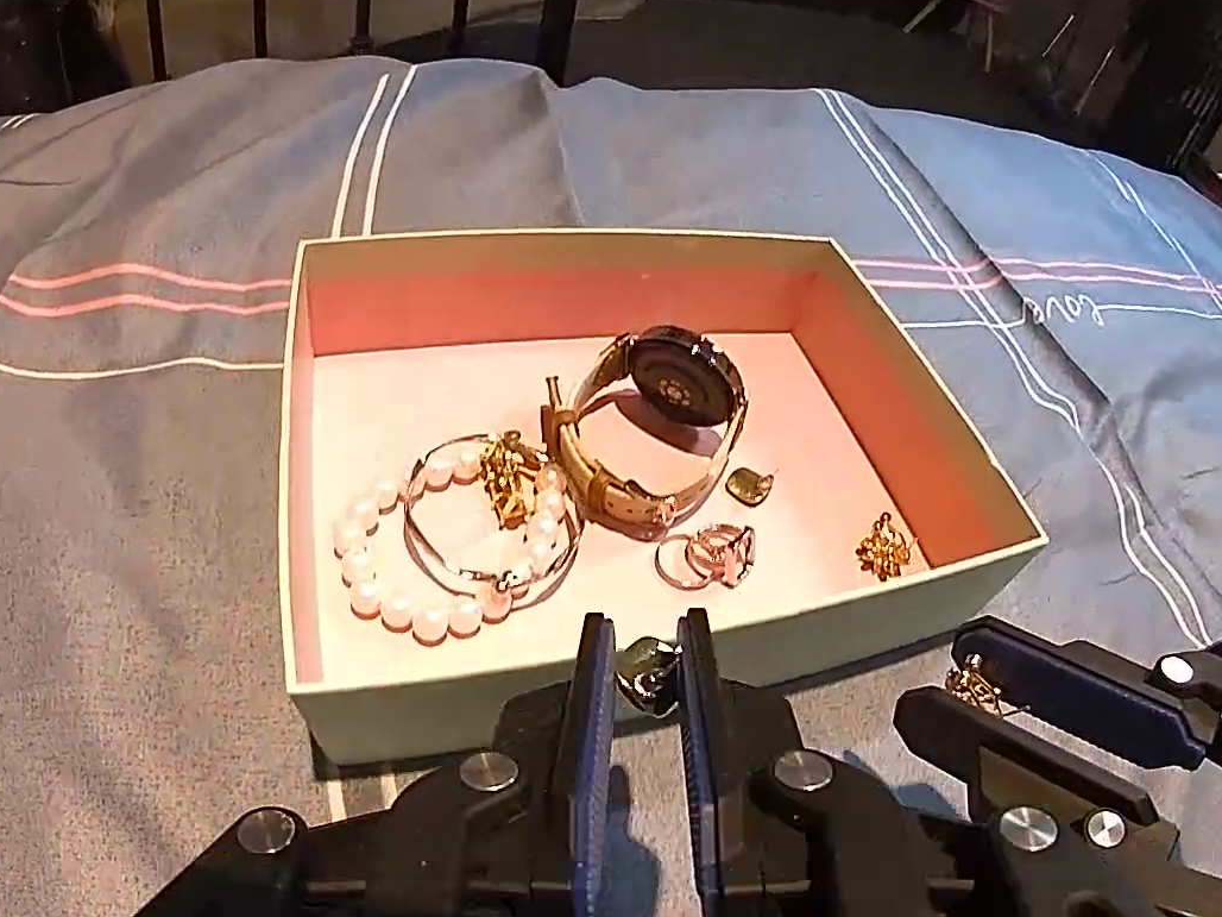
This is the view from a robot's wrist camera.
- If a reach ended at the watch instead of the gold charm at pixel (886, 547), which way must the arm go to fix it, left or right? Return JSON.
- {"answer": "right"}
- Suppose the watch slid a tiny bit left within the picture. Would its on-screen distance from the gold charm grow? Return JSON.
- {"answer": "yes"}
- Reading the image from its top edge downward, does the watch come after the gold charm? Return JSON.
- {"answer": "no"}
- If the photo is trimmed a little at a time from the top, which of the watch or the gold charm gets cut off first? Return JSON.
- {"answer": "the watch"}
